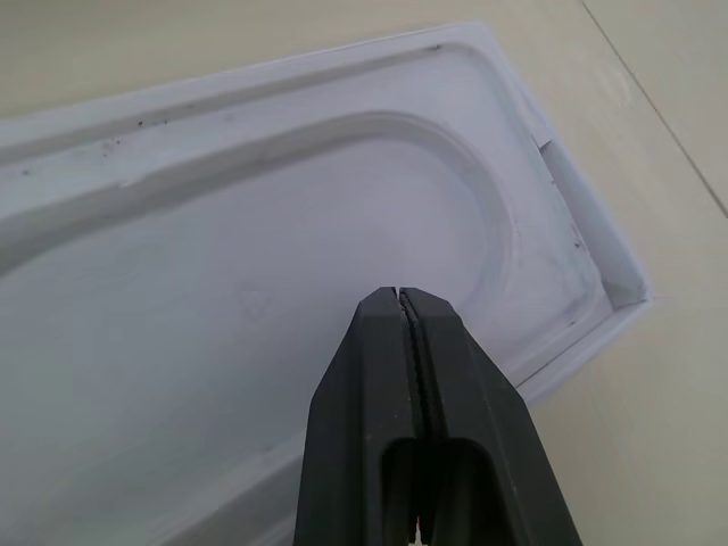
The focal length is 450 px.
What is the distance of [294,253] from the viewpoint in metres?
0.101

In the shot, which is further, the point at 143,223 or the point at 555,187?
the point at 555,187

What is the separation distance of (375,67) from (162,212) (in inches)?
2.78

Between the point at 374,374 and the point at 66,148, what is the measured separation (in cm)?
7.4

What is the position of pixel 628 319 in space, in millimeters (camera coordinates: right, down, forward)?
(79, 13, 129)

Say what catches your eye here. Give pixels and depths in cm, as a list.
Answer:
- white insert (228, 284): 9.4 cm

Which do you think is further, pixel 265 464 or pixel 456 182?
pixel 456 182

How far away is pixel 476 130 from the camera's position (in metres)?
0.129

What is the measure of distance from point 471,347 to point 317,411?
0.085 ft

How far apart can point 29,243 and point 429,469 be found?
8.0 centimetres

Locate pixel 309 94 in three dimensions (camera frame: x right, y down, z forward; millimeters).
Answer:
(-12, -44, 111)

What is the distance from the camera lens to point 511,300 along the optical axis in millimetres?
116

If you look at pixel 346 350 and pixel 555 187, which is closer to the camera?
pixel 346 350

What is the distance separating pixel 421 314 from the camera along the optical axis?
0.076 metres

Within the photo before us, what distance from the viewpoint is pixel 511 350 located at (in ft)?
0.361

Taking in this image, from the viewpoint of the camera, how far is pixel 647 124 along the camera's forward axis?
0.200 metres

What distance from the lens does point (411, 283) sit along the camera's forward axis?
107 mm

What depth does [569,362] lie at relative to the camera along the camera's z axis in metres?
0.115
